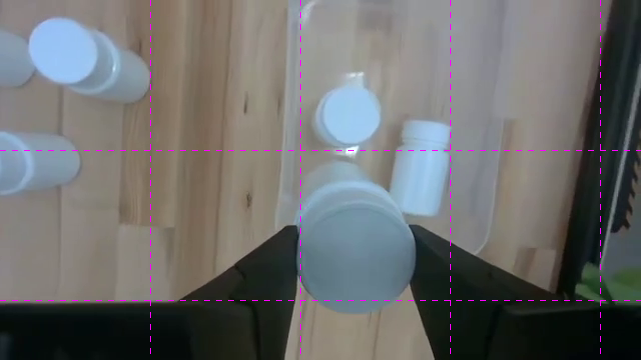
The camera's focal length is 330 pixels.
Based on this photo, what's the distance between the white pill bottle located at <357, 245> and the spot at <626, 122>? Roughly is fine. 32 cm
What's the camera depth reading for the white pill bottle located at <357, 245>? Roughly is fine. 10 cm
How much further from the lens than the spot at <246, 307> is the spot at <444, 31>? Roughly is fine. 22 cm
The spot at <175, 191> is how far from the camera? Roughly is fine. 26 cm
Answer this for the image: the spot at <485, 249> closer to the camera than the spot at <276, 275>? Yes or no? no
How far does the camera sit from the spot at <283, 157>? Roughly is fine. 27 cm
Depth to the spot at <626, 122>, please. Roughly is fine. 28 cm
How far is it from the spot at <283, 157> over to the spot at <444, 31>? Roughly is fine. 17 cm
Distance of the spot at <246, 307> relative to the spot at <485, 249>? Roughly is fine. 30 cm
